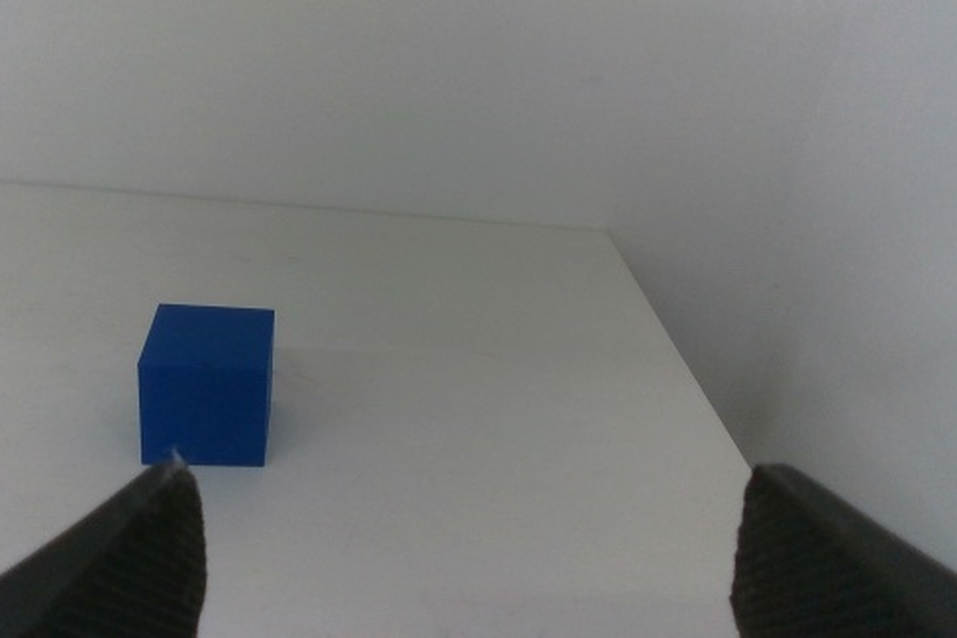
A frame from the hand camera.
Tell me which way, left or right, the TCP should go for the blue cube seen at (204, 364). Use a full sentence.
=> With respect to the fingers, the blue cube seen at (204, 364) is located on the left.
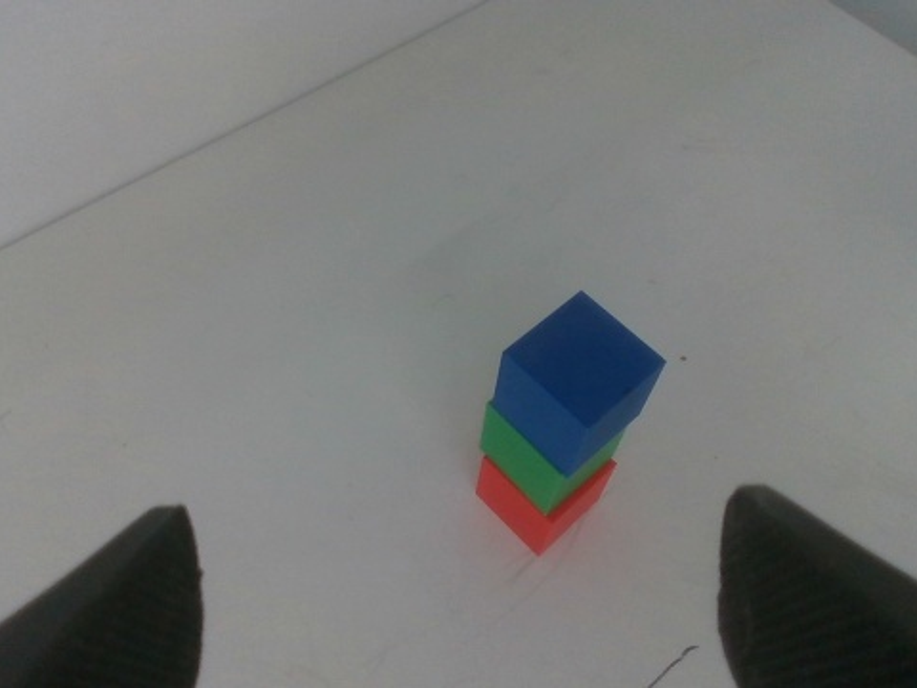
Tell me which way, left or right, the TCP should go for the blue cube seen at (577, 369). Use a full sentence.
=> With respect to the fingers, the blue cube seen at (577, 369) is located on the right.
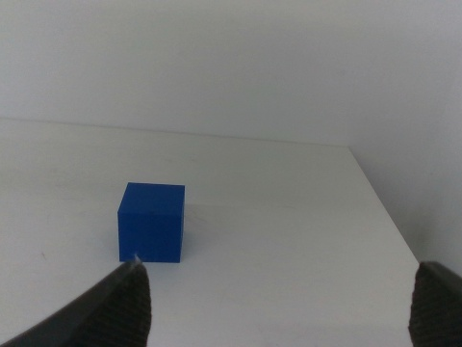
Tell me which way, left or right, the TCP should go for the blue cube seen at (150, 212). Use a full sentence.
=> With respect to the fingers, the blue cube seen at (150, 212) is located on the left.
